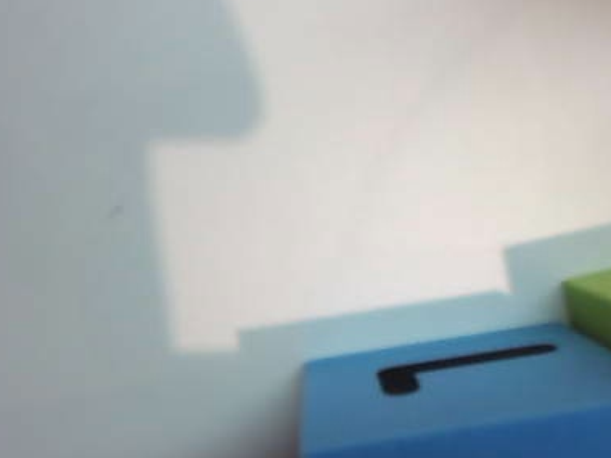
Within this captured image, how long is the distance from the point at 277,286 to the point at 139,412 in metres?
0.04

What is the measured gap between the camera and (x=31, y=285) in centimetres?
14.4

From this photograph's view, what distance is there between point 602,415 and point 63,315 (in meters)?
0.10

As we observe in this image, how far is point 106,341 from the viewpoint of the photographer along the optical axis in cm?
14.4

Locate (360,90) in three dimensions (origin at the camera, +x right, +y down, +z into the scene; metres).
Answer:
(0.011, -0.026, 0.140)

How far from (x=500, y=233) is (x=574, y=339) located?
0.03 metres

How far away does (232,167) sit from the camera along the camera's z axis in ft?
0.47

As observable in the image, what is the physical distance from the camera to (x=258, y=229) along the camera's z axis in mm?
142

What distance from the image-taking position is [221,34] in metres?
0.14

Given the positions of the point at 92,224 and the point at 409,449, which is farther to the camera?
the point at 92,224

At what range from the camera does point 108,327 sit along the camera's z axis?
0.473 feet

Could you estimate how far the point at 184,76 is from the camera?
14.1 centimetres

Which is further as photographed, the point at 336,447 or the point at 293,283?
the point at 293,283

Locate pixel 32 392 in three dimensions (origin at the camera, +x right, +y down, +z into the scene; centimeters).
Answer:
(-5.3, 3.2, 14.5)

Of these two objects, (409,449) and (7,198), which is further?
(7,198)

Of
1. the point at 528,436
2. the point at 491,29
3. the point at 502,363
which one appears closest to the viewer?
the point at 528,436

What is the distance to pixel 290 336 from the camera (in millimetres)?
143

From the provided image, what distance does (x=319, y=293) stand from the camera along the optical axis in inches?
5.62

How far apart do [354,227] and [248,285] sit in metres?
0.02

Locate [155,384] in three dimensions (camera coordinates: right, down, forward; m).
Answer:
(-0.030, 0.031, 0.145)

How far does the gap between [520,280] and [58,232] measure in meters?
0.09

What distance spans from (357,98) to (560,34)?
0.131 ft

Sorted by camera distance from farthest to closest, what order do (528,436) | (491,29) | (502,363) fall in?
(491,29)
(502,363)
(528,436)
